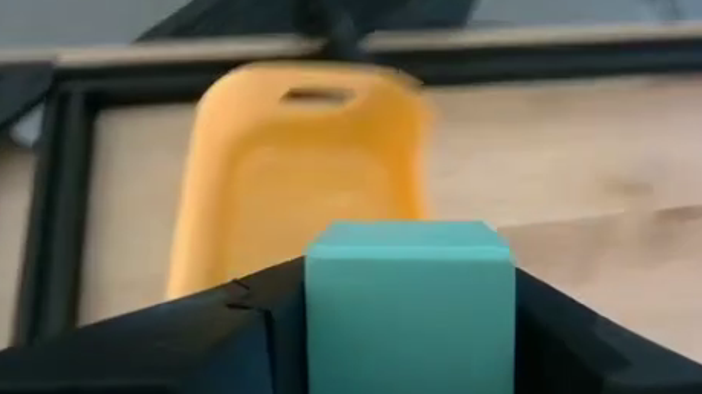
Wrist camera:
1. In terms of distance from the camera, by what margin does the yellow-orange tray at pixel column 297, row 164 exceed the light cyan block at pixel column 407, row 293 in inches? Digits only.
7.6
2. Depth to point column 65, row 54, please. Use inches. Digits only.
10.7
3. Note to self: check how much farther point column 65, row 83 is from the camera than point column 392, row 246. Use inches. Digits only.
7.1
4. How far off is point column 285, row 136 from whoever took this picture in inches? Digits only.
10.3
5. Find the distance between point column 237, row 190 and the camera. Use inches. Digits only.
10.1
